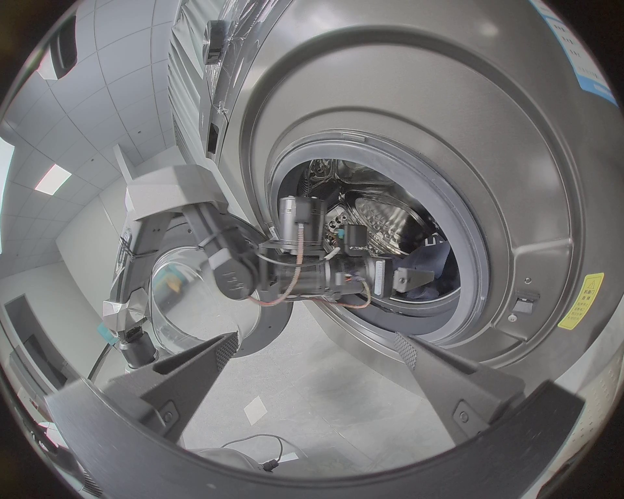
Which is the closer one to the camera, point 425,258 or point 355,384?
point 425,258

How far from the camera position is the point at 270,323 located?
0.421 m

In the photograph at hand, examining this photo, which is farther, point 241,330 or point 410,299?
point 241,330

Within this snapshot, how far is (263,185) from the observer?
0.876 ft

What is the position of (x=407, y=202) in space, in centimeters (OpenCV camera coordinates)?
(23.8, -11.8, 38.6)

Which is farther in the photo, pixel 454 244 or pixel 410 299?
pixel 410 299

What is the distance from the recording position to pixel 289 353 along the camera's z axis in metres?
0.675

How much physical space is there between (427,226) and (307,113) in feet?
1.287

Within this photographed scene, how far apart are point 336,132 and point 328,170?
1.361 feet

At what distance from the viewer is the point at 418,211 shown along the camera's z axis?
0.376 meters

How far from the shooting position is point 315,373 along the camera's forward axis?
545 mm

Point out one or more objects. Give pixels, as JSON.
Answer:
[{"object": "thin cable", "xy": [279, 446]}]

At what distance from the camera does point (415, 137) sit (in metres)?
0.081

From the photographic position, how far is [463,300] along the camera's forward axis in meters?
0.112

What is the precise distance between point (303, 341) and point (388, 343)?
52.7cm

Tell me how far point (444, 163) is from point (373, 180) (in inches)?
15.18

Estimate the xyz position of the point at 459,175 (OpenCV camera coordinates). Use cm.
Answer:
(8.6, -4.3, 7.5)

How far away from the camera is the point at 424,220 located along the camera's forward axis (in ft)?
1.225
